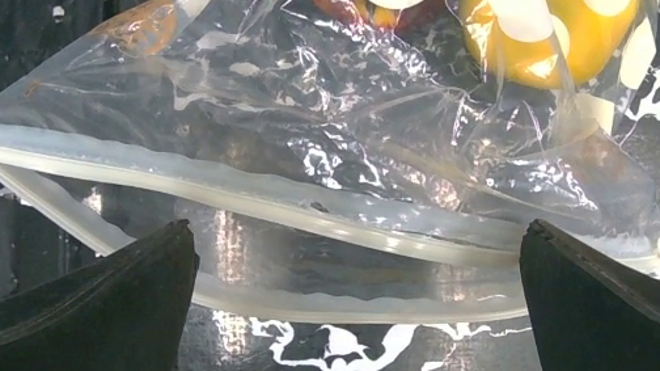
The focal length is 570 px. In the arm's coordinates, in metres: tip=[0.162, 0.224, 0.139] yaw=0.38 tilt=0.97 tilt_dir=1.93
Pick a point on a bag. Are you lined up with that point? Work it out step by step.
Bag: at (356, 93)
Going straight down, the gripper lands at: (356, 230)
Gap right in the image ≈ 0.001 m
Gap up in the image ≈ 0.037 m
Image right, in the arm's axes = (cos(yaw), sin(yaw)) = (cos(0.38), sin(0.38)) = (0.929, 0.371)
Image up, in the arm's axes = (-sin(yaw), cos(yaw)) = (-0.371, 0.929)
Move = gap right × image right + gap up × image up = 0.001 × (0.929, 0.371) + 0.037 × (-0.371, 0.929) = (-0.013, 0.035) m
New position = tip + move = (0.162, 0.224) + (-0.013, 0.035) = (0.149, 0.259) m
Distance to move = √((-0.013)² + 0.035²) = 0.037 m
Lined up (within 0.02 m)? 0.037 ≥ 0.02, so no
